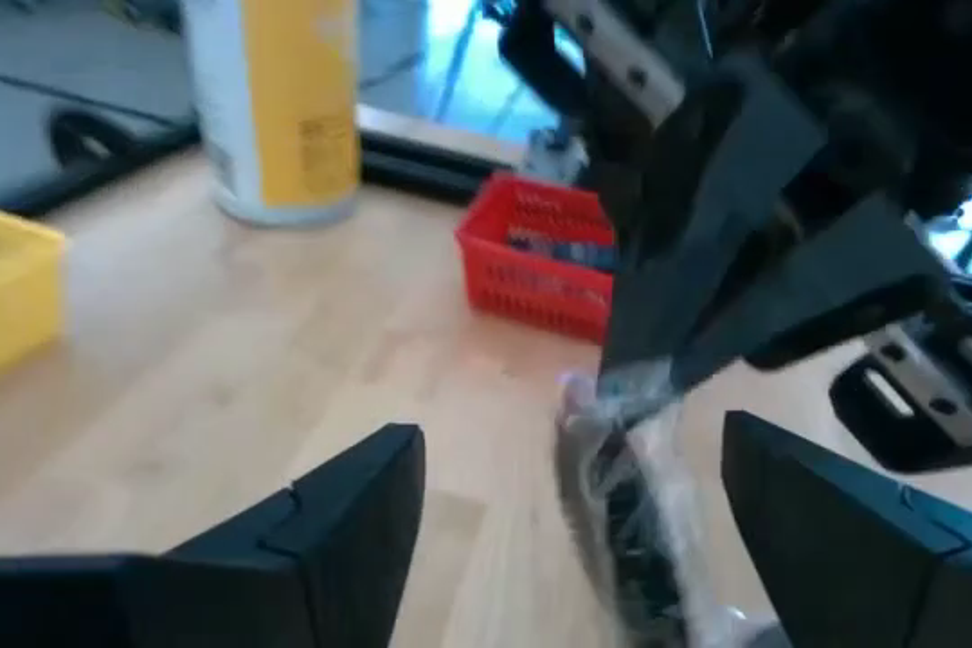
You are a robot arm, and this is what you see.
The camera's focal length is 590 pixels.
Prompt: Would the gripper have to move left or right to meet the yellow bottle located at (278, 108)?
Response: left

Prompt: Measured only along the gripper's pointing direction, how far away from the fingertips is the yellow bottle located at (278, 108) (centimeters)?
Response: 31.3 centimeters

